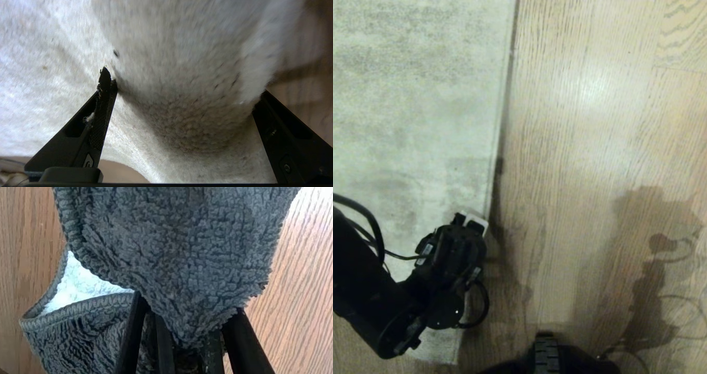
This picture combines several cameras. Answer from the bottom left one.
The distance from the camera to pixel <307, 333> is 48 centimeters.
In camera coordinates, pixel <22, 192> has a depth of 41 centimeters.
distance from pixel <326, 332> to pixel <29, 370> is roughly 39 centimeters
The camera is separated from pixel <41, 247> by 43 centimeters.
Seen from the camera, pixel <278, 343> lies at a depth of 48 centimeters.
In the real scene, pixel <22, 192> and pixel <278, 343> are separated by 36 centimeters, point to point.
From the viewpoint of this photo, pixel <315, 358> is 49 centimeters away.
